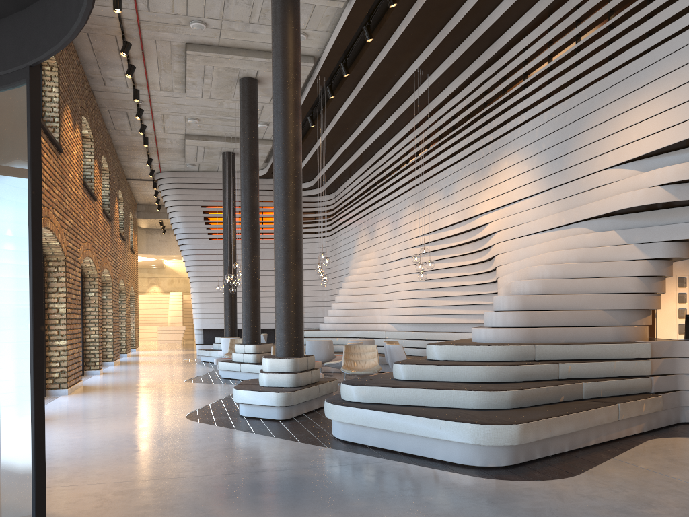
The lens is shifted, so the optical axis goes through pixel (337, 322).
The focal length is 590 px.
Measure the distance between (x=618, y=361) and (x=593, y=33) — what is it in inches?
154

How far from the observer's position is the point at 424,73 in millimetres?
10641

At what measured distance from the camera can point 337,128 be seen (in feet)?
46.8

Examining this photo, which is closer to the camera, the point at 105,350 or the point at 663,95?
the point at 663,95

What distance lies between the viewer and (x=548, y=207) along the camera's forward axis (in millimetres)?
7869

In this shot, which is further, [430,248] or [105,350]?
[105,350]

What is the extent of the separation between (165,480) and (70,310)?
261 inches

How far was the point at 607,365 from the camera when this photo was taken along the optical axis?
20.0ft

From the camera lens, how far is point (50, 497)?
403cm

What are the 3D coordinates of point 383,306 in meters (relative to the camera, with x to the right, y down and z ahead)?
(1.12, -0.39, 14.34)

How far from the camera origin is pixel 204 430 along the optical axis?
6.41 m

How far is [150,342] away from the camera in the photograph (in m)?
32.6

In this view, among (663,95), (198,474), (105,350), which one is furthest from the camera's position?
(105,350)

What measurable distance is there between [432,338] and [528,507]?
869cm

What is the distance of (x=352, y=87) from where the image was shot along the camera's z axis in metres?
12.2

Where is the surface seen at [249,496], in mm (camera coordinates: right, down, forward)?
(-589, 1168, 3990)

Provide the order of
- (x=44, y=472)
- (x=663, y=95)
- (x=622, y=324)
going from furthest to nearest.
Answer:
1. (x=622, y=324)
2. (x=663, y=95)
3. (x=44, y=472)

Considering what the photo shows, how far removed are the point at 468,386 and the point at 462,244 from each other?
5788mm

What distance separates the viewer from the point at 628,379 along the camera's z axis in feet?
20.0

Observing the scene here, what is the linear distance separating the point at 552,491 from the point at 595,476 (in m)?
0.56

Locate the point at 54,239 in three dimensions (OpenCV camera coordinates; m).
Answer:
(-4.30, -1.26, 9.00)

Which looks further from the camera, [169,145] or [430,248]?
[169,145]

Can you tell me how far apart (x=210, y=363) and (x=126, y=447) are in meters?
10.9
